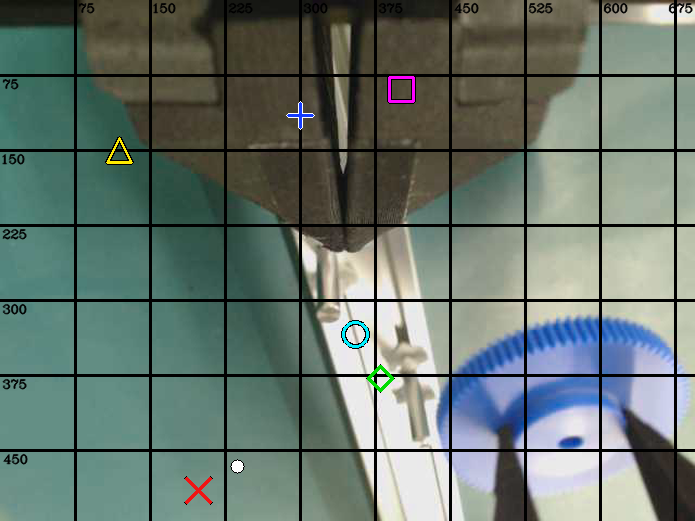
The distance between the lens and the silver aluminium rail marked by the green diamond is 44.2 centimetres.
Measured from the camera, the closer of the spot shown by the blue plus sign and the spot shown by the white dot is the spot shown by the blue plus sign.
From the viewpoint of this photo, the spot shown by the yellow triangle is 35.7 centimetres away.
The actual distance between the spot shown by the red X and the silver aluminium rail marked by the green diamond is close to 18.4 centimetres.
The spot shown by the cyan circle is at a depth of 42.0 centimetres.
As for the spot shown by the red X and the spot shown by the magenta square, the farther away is the spot shown by the red X.
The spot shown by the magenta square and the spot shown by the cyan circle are 34.2 centimetres apart.
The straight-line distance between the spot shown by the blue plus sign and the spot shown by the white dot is 46.1 centimetres.
